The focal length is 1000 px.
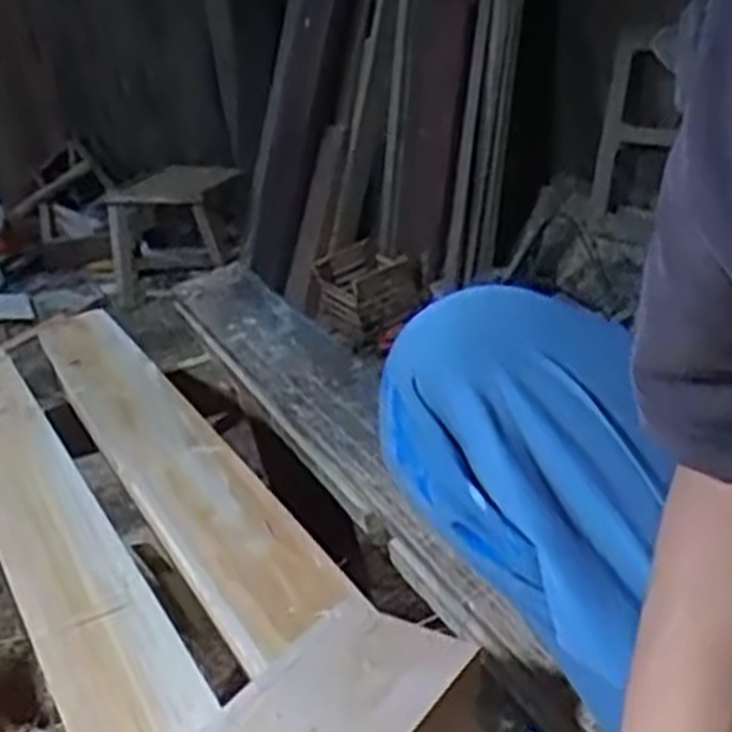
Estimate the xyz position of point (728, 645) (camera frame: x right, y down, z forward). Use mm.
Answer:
(132, 102, 363)

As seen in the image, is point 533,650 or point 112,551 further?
point 112,551

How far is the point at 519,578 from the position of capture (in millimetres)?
469

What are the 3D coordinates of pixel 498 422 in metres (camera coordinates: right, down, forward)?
(0.060, 0.026, 0.455)

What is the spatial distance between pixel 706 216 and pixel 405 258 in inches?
82.54

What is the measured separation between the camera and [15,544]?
1004 millimetres

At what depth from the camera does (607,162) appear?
2325mm

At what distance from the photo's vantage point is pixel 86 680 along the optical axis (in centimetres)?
82.9

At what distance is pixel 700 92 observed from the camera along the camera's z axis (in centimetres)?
30.9

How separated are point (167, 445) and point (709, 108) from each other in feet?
3.132

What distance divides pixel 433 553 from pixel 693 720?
0.618 meters

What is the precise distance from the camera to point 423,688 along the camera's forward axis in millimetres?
650

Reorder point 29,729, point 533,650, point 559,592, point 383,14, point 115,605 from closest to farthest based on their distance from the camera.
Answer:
1. point 559,592
2. point 533,650
3. point 115,605
4. point 29,729
5. point 383,14

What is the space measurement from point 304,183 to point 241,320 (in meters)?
1.088

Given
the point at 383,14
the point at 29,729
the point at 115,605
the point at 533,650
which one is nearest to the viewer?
the point at 533,650

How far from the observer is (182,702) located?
2.697ft

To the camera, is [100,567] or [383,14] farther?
[383,14]

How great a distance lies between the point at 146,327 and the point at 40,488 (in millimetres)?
1767

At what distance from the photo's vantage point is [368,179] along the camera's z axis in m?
2.463

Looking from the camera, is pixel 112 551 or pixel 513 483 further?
pixel 112 551

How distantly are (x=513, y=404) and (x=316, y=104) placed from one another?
2113 mm

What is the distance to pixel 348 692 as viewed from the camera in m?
0.654

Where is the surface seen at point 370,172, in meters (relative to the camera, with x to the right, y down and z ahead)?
(0.012, -0.472, 2.456)
